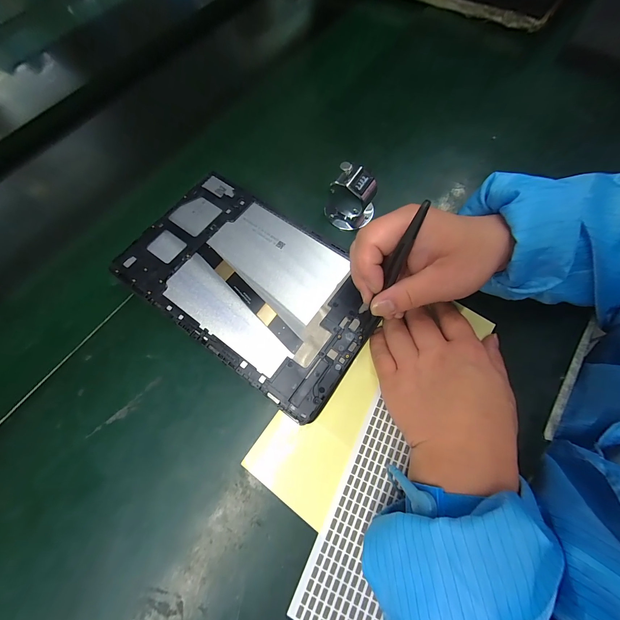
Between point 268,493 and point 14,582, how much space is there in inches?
7.63

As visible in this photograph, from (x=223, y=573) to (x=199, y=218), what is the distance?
12.11 inches

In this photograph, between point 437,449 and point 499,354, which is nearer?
point 437,449

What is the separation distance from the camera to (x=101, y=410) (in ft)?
0.832

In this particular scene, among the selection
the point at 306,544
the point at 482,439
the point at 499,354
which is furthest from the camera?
the point at 499,354

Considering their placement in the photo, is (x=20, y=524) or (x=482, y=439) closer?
(x=482, y=439)

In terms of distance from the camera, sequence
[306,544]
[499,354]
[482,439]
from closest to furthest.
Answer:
[482,439] → [306,544] → [499,354]

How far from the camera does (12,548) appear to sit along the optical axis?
21.8cm

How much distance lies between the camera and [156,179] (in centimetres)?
36.3

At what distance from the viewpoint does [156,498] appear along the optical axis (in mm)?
230

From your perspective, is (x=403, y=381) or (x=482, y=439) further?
(x=403, y=381)

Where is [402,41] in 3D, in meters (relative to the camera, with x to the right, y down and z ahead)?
(0.142, -0.415, 0.439)

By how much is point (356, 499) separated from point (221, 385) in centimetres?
14.6

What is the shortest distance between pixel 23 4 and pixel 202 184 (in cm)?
78.7

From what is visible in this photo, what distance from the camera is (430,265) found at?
200 mm

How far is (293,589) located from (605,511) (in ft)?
0.716

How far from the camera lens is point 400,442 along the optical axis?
239 millimetres

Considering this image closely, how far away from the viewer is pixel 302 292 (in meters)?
0.264

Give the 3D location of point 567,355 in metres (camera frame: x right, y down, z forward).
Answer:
(0.237, 0.041, 0.262)

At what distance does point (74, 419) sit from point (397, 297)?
0.968 ft

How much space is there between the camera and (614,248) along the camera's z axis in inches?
8.44

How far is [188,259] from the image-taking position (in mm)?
279

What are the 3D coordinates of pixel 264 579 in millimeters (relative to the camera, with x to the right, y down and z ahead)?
(-34, 199, 209)
